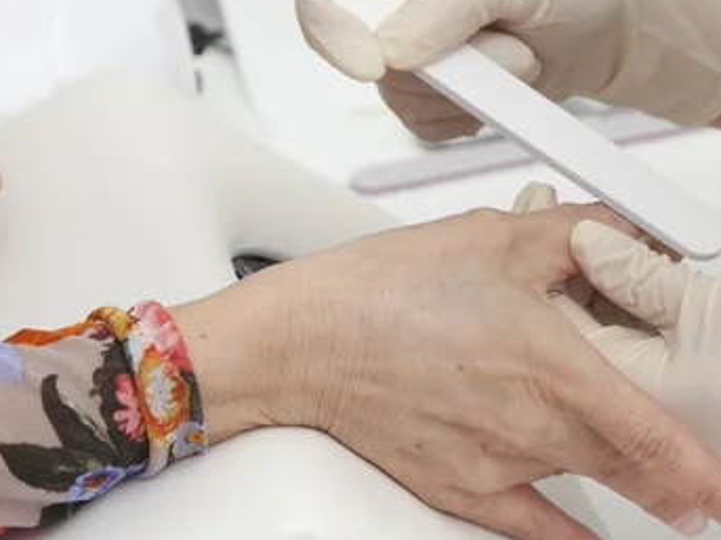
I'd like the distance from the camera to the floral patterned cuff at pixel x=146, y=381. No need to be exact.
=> 62 cm.
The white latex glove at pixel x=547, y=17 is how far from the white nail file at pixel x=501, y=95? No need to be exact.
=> 7 cm.
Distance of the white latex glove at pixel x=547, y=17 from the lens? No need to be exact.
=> 69 cm.
